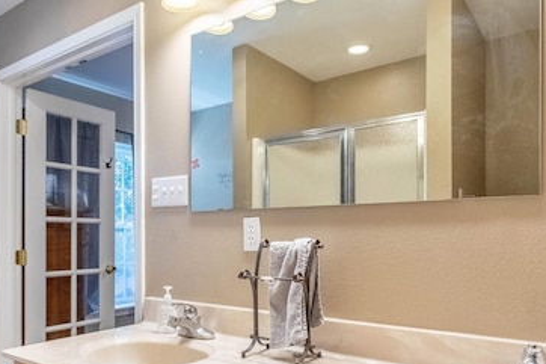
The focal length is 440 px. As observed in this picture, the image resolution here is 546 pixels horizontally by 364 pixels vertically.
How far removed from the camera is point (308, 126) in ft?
4.49

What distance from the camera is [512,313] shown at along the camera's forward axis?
39.0 inches

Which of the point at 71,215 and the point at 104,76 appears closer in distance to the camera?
the point at 71,215

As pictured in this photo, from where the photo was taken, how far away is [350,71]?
1311mm

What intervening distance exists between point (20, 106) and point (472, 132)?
8.18ft

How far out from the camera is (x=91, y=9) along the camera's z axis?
2.07m

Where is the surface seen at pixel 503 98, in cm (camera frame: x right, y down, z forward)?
(54, -19, 107)

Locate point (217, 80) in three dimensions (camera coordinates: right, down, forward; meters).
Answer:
(-0.20, -0.35, 1.61)

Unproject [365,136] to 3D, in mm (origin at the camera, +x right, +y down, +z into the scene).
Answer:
(263, -124, 1266)

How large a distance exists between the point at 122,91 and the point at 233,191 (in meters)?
2.61

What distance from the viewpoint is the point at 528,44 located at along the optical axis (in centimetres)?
105

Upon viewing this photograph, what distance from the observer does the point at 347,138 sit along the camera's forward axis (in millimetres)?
1294

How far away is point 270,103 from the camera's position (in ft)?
4.85

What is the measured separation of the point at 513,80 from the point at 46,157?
256 cm

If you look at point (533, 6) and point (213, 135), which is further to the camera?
point (213, 135)

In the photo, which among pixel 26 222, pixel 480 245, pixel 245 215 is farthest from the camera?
pixel 26 222

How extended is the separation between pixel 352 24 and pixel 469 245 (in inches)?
27.9

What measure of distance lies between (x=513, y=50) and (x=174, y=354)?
127 centimetres

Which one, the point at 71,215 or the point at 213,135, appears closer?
the point at 213,135

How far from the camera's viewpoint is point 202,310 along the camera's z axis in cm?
152

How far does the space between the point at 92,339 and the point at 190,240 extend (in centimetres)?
47

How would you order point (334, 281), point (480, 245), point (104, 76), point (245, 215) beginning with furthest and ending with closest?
point (104, 76)
point (245, 215)
point (334, 281)
point (480, 245)

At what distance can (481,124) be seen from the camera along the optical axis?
1092 mm
